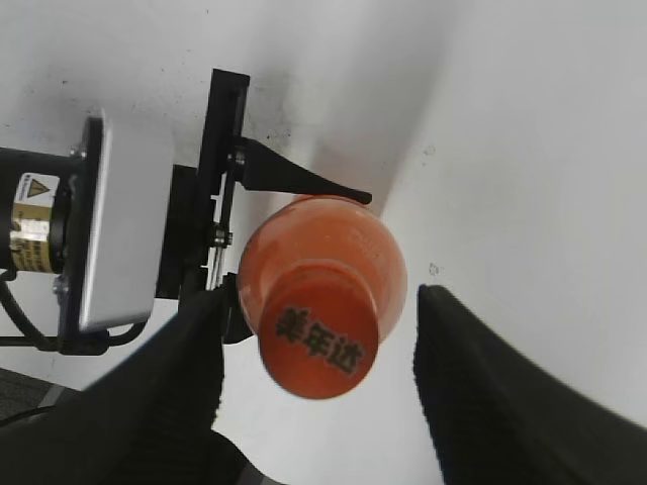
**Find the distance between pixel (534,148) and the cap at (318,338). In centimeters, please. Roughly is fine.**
29 centimeters

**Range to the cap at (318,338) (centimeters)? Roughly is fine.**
11 centimeters

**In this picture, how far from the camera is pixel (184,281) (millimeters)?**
223 millimeters

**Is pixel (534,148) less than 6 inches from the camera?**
no

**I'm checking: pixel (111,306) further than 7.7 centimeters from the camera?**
yes

